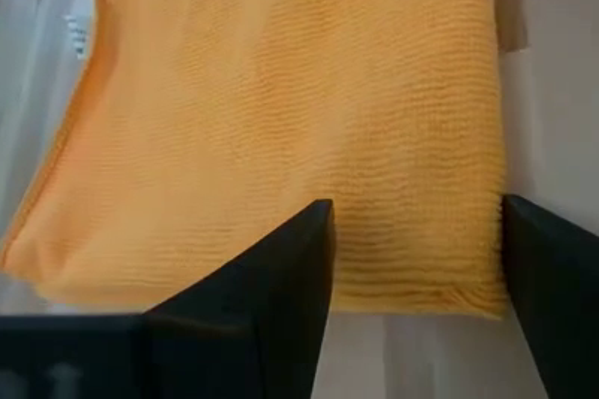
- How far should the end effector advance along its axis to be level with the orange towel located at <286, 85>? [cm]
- Roughly 4.7 cm.
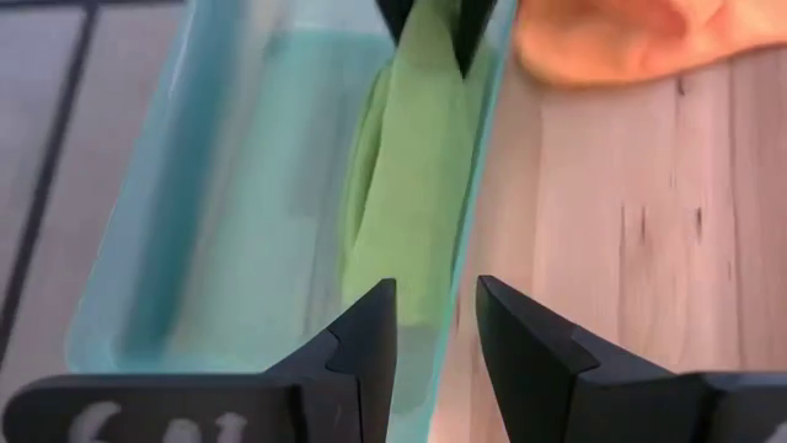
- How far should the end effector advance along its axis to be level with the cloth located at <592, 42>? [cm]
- Roughly 15.5 cm.
